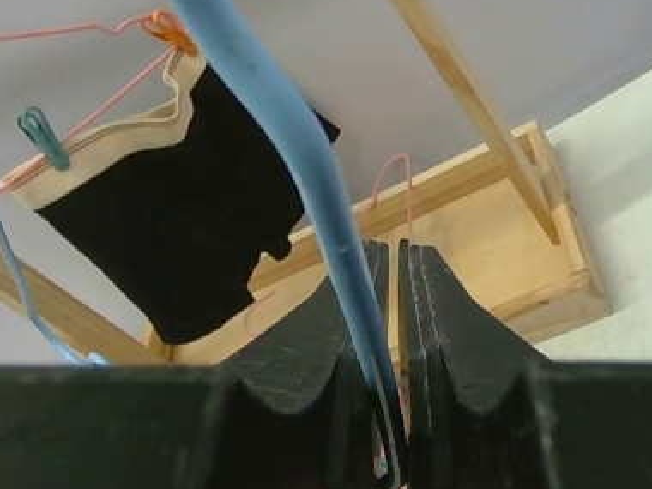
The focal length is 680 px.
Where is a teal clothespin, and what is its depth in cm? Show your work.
Position in the image: (33, 122)
Endpoints: (24, 111), (69, 164)
Span in pixels = sqrt((69 - 24)^2 + (164 - 111)^2) = 70 px
Actual span ≈ 5.7 cm
Depth = focal length * actual span / span in pixels = 680 * 5.7 / 70 = 55.4 cm
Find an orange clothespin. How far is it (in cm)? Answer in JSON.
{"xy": [160, 28], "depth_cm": 63.7}
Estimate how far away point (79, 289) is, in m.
0.868
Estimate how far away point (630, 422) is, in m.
0.031
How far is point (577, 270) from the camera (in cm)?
58.5
